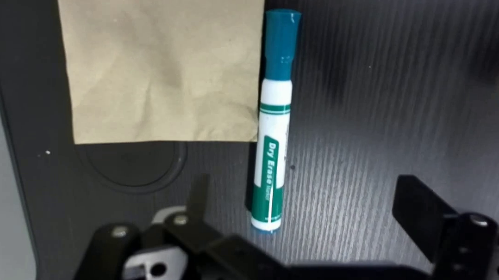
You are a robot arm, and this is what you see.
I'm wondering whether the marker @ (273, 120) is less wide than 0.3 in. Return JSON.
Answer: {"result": false}
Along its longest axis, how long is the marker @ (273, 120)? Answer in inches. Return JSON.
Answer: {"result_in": 5.2}
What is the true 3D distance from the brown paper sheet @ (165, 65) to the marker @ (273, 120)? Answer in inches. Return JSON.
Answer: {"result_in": 2.7}
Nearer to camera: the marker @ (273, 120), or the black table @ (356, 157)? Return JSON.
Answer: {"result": "marker"}
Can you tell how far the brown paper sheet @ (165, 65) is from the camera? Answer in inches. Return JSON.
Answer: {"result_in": 7.6}
